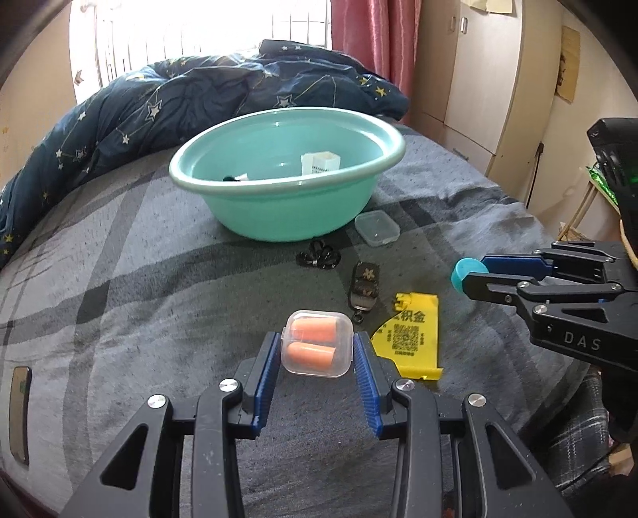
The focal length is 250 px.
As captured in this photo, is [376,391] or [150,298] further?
[150,298]

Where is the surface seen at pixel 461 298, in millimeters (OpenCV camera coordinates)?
(141, 22, 205)

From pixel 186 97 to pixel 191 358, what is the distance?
62.6 cm

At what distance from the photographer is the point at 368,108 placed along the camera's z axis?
0.554 meters

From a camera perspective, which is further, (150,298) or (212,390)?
(150,298)

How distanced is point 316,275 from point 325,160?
0.180m

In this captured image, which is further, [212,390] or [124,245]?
[124,245]

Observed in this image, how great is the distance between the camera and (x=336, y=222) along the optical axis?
24.5 centimetres

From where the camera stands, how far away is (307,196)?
192 mm

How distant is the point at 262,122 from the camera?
1.074 ft

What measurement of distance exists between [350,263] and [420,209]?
0.453 ft

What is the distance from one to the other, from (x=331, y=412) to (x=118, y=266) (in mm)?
297

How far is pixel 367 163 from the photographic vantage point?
0.177 meters

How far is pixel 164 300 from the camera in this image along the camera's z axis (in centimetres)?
20.8

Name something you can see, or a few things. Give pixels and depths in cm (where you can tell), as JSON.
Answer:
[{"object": "yellow card", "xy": [414, 339], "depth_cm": 17.6}, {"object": "brown patterned key fob", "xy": [363, 288], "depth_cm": 20.1}, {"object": "pink curtain", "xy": [370, 36]}, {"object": "mint-green basin", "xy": [287, 222], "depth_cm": 22.2}, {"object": "bed", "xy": [139, 279], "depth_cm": 22.5}, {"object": "small empty clear box", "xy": [377, 228]}]

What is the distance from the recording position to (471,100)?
28.13 inches

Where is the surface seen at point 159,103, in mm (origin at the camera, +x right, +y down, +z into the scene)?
(-370, -412, 386)

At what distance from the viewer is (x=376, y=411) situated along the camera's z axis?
7.1 cm
